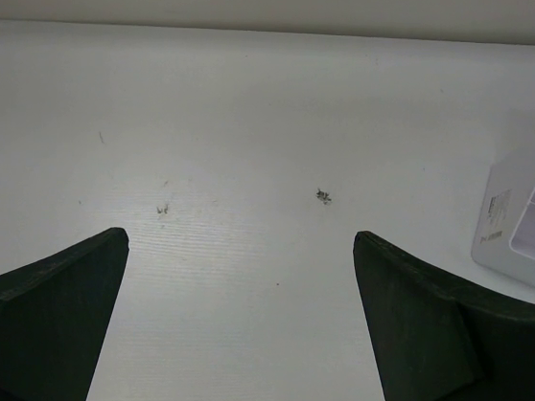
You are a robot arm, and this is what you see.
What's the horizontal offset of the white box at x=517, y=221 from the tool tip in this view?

27.6 centimetres right.

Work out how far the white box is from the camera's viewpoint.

37.9 centimetres.

